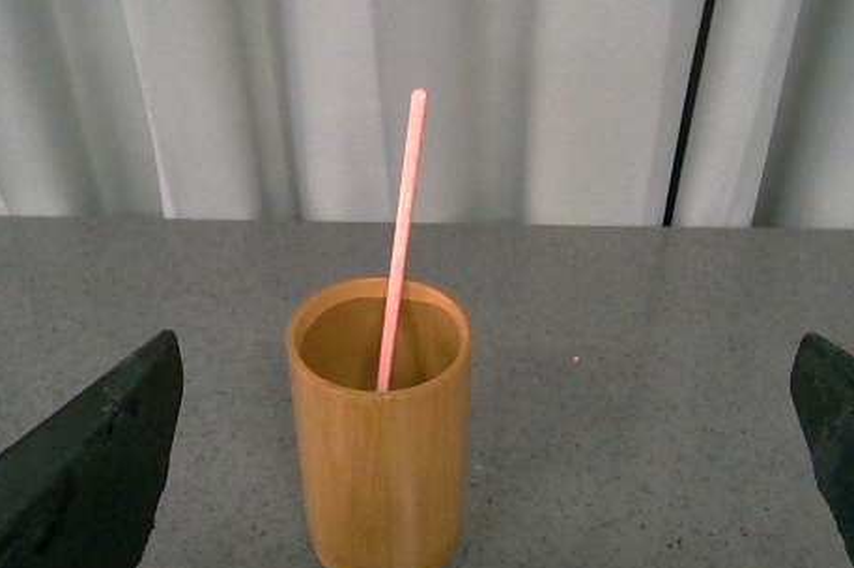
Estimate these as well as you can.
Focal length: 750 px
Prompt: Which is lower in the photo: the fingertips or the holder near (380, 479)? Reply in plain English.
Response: The holder near (380, 479) is lower in the photo.

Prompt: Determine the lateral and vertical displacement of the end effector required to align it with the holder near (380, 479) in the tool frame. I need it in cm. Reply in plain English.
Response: To center the holder near (380, 479) on the tool axis, the gripper moves 2.2 cm to the left and 19.6 cm down.

